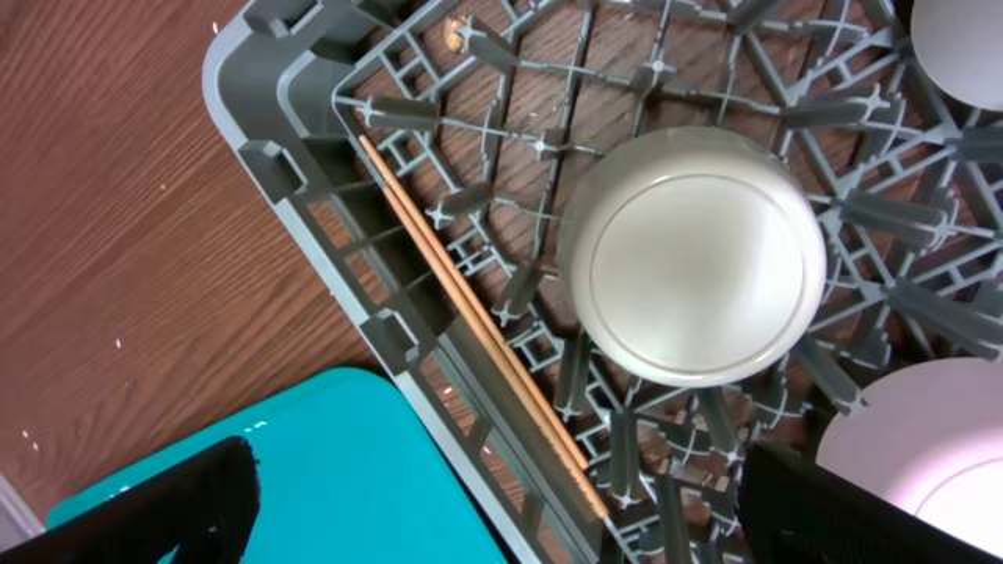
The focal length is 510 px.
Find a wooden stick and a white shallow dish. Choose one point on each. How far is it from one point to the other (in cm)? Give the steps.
Wooden stick: pixel (450, 279), depth ≈ 30.3 cm
White shallow dish: pixel (691, 248), depth ≈ 19.8 cm
Difference in the image plane ≈ 10.4 cm
Depth difference = 30.3 - 19.8 = 10.5 cm
Straight-line distance = sqrt(difference in the image plane^2 + depth difference^2) = sqrt(10.4^2 + 10.5^2) = 14.8 cm
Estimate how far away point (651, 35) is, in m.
0.264
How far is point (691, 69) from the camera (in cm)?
26.2
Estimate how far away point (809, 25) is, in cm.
23.0
